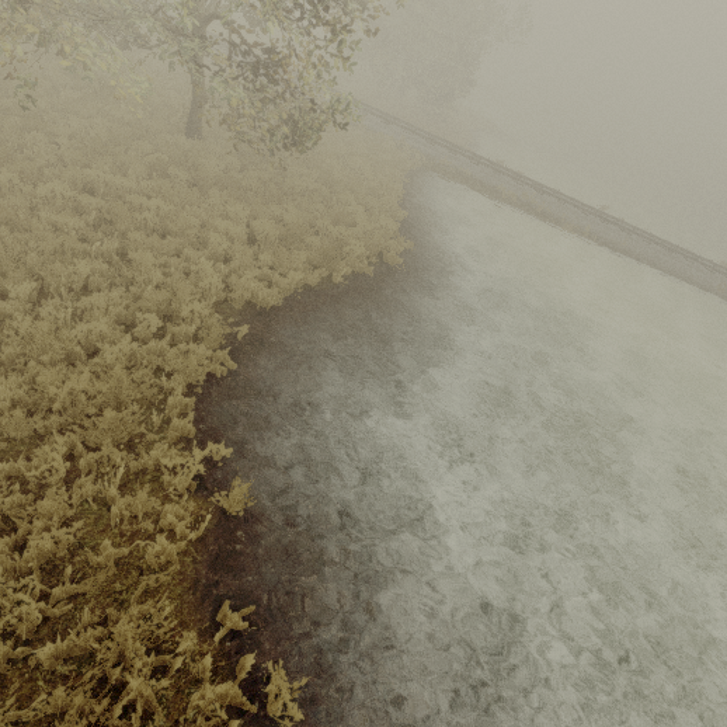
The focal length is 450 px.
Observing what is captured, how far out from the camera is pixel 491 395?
10124 millimetres

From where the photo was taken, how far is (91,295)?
8.16 m

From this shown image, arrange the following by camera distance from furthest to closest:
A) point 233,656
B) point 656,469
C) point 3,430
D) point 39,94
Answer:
1. point 39,94
2. point 656,469
3. point 3,430
4. point 233,656

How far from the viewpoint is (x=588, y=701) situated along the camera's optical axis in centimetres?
596

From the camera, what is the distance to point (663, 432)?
11589 millimetres

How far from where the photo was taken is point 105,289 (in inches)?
314

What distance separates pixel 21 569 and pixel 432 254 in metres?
12.8

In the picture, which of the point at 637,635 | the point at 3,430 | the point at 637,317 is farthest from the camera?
the point at 637,317

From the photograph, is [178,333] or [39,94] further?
[39,94]

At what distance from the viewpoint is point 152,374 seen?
738 centimetres

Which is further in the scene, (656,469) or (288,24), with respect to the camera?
(656,469)

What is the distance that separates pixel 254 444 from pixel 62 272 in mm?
4425

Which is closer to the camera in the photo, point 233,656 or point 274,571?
point 233,656

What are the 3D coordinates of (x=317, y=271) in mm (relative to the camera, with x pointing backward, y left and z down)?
(-10507, 1030, -2188)

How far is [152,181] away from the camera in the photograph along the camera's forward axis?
1082 cm

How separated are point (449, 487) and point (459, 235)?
12132 millimetres

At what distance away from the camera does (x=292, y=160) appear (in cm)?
1572

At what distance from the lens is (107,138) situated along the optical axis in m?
12.1

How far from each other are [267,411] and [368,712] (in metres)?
4.20

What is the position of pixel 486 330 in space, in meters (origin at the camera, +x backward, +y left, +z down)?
(-12.22, -3.45, -0.95)

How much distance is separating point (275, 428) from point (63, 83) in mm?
14429

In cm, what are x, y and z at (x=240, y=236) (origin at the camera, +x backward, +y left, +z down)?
(-1069, 286, -304)

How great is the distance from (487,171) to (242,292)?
20.6m
